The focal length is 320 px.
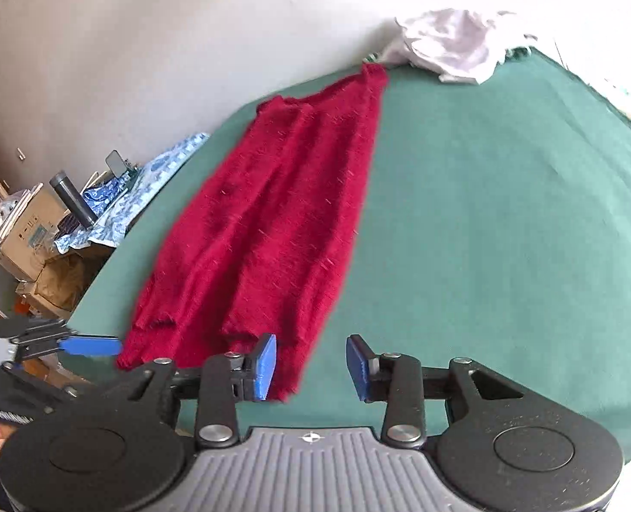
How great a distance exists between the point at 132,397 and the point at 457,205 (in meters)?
0.236

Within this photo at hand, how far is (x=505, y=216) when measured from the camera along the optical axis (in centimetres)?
20.0

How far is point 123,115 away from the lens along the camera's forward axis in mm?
910

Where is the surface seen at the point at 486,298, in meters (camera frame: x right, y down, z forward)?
(0.100, 0.024, 0.166)

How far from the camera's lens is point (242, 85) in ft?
2.563

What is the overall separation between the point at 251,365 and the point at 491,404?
0.067 m

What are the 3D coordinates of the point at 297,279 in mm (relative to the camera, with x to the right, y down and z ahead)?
(-13, 17, 227)

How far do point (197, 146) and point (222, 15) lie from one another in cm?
38.4

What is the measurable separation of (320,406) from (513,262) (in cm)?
14.7

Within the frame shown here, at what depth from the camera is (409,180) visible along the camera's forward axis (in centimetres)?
27.0

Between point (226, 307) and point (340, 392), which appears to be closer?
point (340, 392)

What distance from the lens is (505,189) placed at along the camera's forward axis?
8.54 inches

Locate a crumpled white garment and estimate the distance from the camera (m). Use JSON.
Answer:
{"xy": [452, 43], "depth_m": 0.434}

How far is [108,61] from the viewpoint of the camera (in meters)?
0.742

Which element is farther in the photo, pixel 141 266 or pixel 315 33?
pixel 315 33

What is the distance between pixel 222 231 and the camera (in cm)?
31.9

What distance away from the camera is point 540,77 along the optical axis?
0.323 metres

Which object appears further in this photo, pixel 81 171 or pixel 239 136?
pixel 81 171
